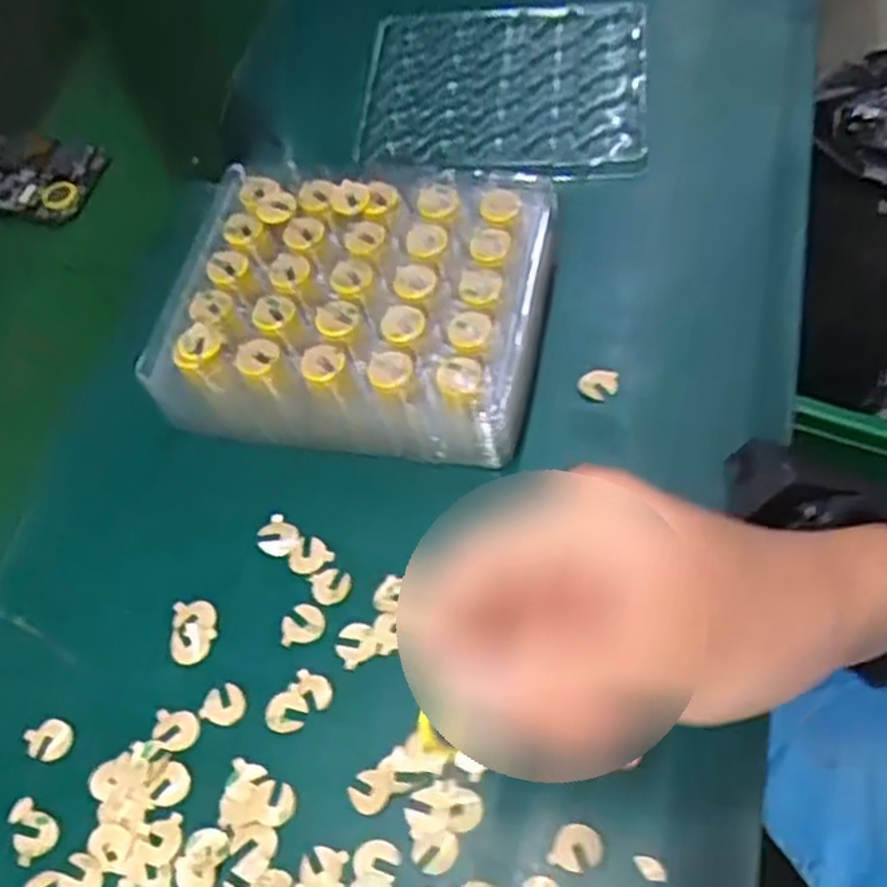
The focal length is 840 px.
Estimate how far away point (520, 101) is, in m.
0.50
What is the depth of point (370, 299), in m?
0.40
